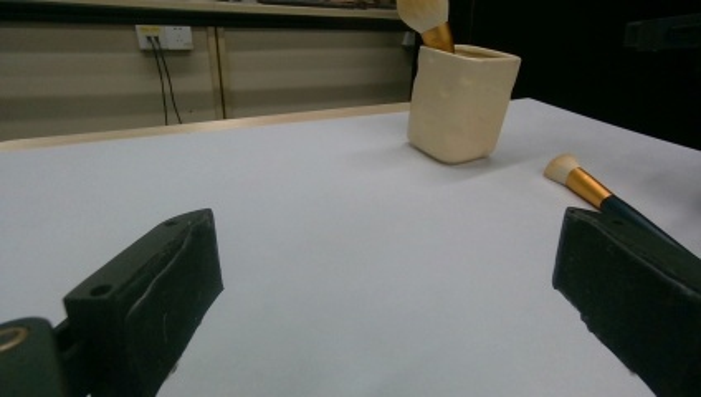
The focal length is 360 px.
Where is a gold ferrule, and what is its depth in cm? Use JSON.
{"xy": [582, 184], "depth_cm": 33.5}
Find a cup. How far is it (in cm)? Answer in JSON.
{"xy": [465, 78], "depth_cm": 33.1}
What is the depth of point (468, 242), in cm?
26.5
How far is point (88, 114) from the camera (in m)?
1.232
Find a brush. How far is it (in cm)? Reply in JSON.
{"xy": [433, 28], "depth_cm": 34.9}
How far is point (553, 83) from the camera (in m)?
1.031
